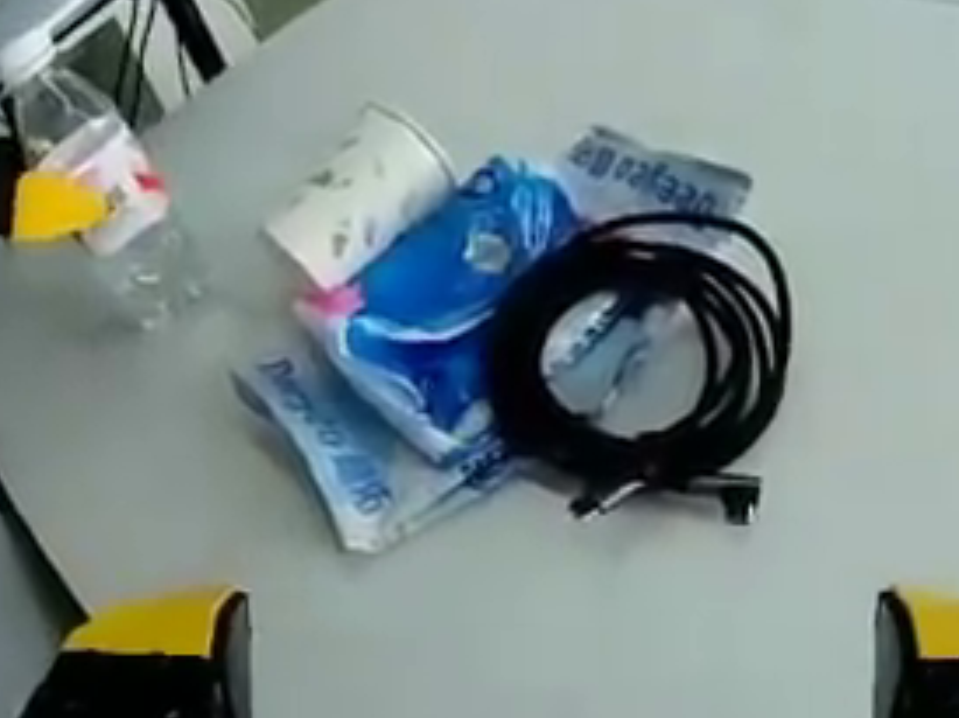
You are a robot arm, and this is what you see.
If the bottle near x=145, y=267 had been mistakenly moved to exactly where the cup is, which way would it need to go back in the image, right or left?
left
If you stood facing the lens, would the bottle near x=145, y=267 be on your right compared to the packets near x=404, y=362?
yes
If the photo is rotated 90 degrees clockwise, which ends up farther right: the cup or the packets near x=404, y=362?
the cup
